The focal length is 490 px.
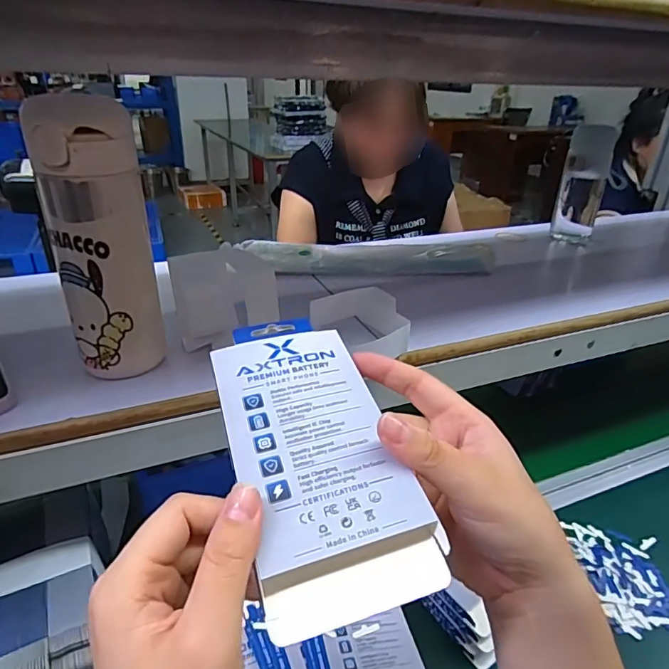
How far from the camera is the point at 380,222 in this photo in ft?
3.69

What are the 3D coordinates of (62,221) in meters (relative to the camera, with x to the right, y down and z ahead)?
(-0.179, -0.074, 0.319)

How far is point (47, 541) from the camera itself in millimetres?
413

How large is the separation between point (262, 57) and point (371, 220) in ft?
2.81

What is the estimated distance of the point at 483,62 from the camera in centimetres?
33.2

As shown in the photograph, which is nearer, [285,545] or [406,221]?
[285,545]

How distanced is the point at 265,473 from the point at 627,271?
1.04 metres

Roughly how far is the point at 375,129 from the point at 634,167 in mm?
1001

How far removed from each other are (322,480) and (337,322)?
0.913ft

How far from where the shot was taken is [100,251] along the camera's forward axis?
1.057 feet

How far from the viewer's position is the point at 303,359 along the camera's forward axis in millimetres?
280

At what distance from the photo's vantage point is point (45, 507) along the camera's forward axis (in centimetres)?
44.1

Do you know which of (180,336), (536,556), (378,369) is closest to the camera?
(536,556)

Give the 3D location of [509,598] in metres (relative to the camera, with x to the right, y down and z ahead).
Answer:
(0.088, 0.132, 0.244)

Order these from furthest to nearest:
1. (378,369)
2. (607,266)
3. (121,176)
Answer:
(607,266) > (121,176) > (378,369)

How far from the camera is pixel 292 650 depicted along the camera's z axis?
1.264 ft

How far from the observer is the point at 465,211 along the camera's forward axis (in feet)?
8.97

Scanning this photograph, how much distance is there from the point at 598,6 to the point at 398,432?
28.2cm

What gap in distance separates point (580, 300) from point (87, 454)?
974 millimetres

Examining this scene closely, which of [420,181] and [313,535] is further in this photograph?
[420,181]

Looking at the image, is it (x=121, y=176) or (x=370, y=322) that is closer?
(x=121, y=176)

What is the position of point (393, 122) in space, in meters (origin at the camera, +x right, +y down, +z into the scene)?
(0.114, -0.410, 0.940)

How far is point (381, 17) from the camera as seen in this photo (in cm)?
28.5
